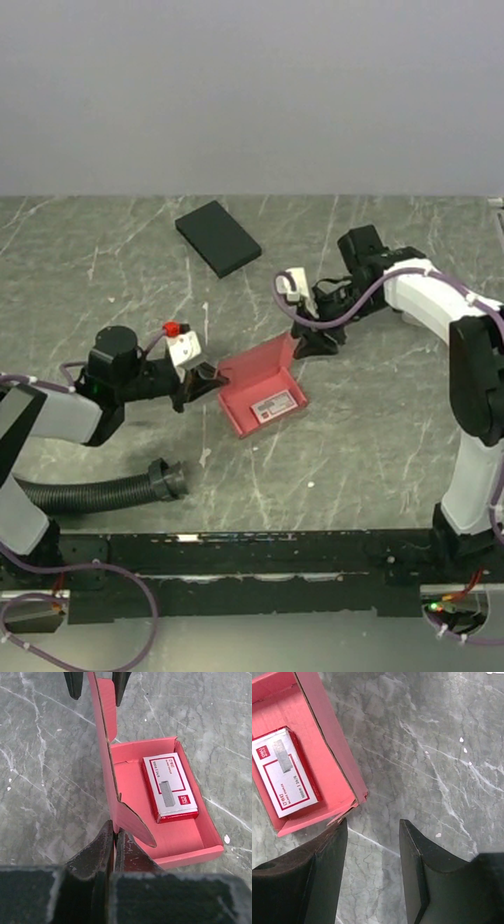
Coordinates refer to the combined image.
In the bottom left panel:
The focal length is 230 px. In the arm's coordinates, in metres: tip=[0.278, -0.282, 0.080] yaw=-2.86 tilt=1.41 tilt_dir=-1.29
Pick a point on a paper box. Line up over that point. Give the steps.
Paper box: pixel (137, 792)
Where the gripper would land: (118, 825)
Gap right in the picture ≈ 0.014 m
Gap up in the picture ≈ 0.065 m
Picture right, in the arm's axes = (cos(yaw), sin(yaw)) = (cos(-2.86), sin(-2.86)) = (-0.961, -0.278)
Picture up, in the arm's axes = (-sin(yaw), cos(yaw)) = (0.278, -0.961)
Move = gap right * picture right + gap up * picture up = 0.014 * (-0.961, -0.278) + 0.065 * (0.278, -0.961) = (0.005, -0.066) m
Target = tip + move = (0.278, -0.282) + (0.005, -0.066) = (0.283, -0.348) m
Length of the move = sqrt(0.005^2 + (-0.066)^2) = 0.066 m
Lined up to begin with (within 0.02 m)? 0.066 >= 0.02, so no
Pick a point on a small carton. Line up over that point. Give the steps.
Small carton: pixel (170, 789)
Where the gripper would land: (118, 825)
Gap right in the picture ≈ 0.046 m
Gap up in the picture ≈ 0.059 m
Picture right, in the arm's axes = (cos(yaw), sin(yaw)) = (cos(-2.86), sin(-2.86)) = (-0.961, -0.278)
Picture up, in the arm's axes = (-sin(yaw), cos(yaw)) = (0.278, -0.961)
Move = gap right * picture right + gap up * picture up = 0.046 * (-0.961, -0.278) + 0.059 * (0.278, -0.961) = (-0.028, -0.069) m
Target = tip + move = (0.278, -0.282) + (-0.028, -0.069) = (0.250, -0.351) m
Length of the move = sqrt((-0.028)^2 + (-0.069)^2) = 0.074 m
Lined up to begin with (within 0.02 m)? 0.074 >= 0.02, so no
